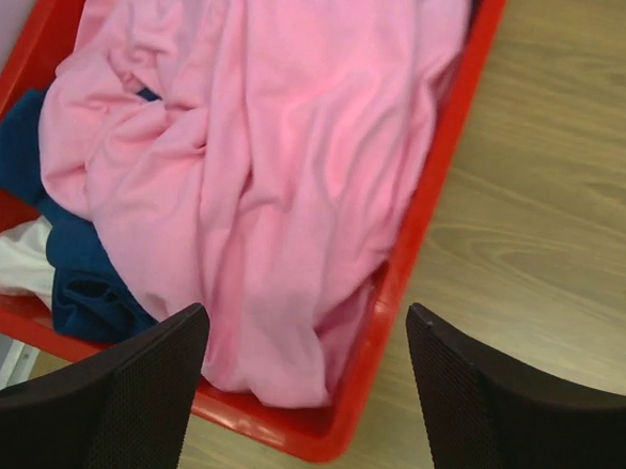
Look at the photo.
Query: Would a person facing the camera need to reach to their left to get the white cloth at 16,267?
Result: no
Query: Is there more horizontal room between the white cloth at 16,267 and the left edge of the photo than between it and the right edge?
Result: no
